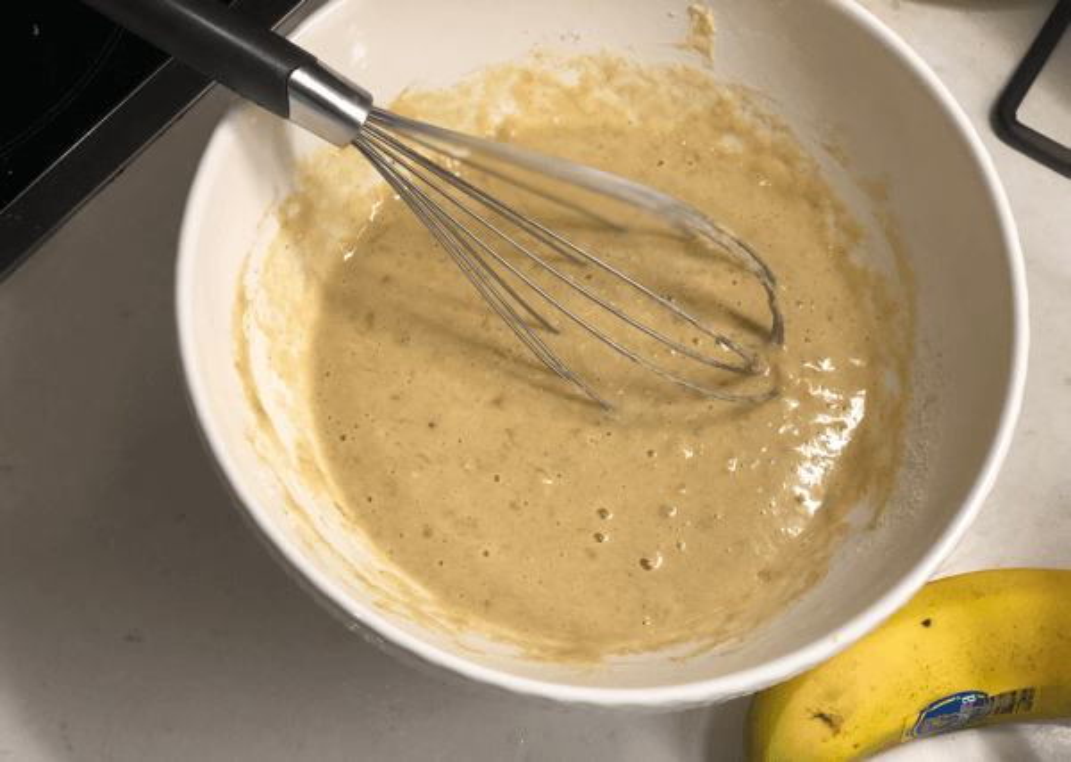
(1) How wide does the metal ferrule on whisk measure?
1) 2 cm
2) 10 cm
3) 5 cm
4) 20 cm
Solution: 1)
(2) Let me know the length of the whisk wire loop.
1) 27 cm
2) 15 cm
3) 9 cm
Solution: 2)
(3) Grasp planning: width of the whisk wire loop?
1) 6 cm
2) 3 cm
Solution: 1)
